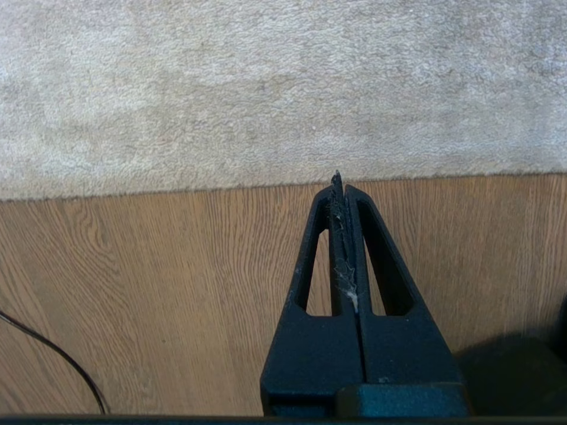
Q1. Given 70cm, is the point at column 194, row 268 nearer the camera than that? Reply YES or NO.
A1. YES

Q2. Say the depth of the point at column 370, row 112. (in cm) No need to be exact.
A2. 40

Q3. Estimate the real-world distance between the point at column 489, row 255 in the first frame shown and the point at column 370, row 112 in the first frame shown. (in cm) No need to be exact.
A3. 24

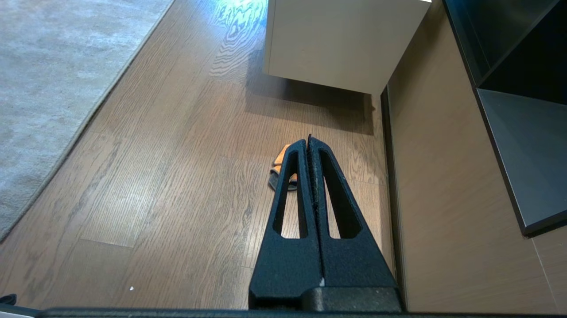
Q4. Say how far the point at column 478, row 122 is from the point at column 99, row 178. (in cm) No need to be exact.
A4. 88

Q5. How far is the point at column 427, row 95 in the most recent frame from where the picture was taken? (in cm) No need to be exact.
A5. 72

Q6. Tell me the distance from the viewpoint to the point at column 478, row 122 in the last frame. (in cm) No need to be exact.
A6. 51

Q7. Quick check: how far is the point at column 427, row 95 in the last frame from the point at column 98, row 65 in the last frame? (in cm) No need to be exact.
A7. 103

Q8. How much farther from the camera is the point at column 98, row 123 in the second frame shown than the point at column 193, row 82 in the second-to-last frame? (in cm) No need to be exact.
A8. 43

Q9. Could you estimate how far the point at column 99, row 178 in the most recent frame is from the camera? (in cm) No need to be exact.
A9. 74

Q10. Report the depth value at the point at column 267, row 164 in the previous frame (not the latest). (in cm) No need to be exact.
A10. 44

